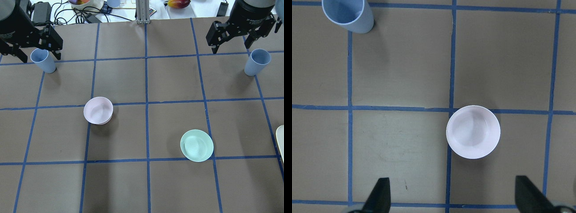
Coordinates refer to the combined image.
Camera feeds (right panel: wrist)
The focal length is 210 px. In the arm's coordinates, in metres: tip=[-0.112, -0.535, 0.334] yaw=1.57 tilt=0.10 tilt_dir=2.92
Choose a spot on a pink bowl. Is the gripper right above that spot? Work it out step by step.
Pink bowl: pixel (473, 131)
Spot straight below the gripper: (438, 128)
Offset right in the picture: about 0.082 m
Offset up in the picture: about -0.011 m
Picture right, in the arm's axes = (cos(yaw), sin(yaw)) = (cos(1.57), sin(1.57)) = (0.001, 1.000)
Picture up, in the arm's axes = (-sin(yaw), cos(yaw)) = (-1.000, 0.001)
Move = offset right * picture right + offset up * picture up = 0.082 * (0.001, 1.000) + (-0.011) * (-1.000, 0.001) = (0.011, 0.082) m
Target = tip + move = (-0.112, -0.535) + (0.011, 0.082) = (-0.101, -0.453) m
Length of the move = sqrt(0.011^2 + 0.082^2) = 0.083 m
Lined up (within 0.02 m)? 0.083 >= 0.02, so no
